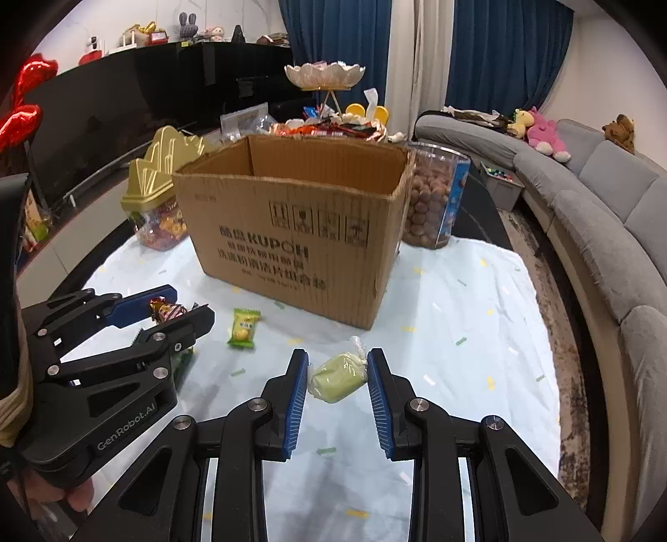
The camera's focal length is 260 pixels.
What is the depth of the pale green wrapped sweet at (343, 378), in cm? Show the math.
Real size ≈ 1.9 cm
Opposite edges: (329, 358), (353, 392)
Size in the image = √((353 - 329)² + (392 - 358)²) = 42 px
Distance = focal length × real size / size in the image = 260 × 1.9 / 42 = 11.8 cm
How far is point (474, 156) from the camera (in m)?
1.44
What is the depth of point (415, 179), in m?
0.31
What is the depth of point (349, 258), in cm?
19.9
